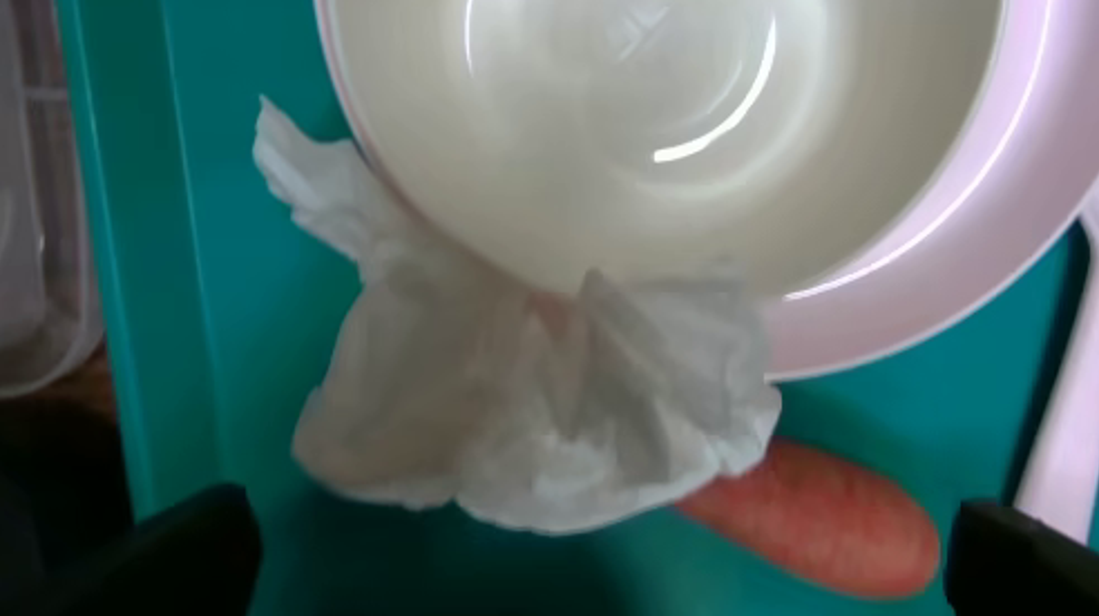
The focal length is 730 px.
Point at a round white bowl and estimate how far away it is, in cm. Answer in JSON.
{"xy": [660, 50], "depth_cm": 17.1}
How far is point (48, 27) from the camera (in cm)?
16.7
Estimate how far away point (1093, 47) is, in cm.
16.5
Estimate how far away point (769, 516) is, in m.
0.162
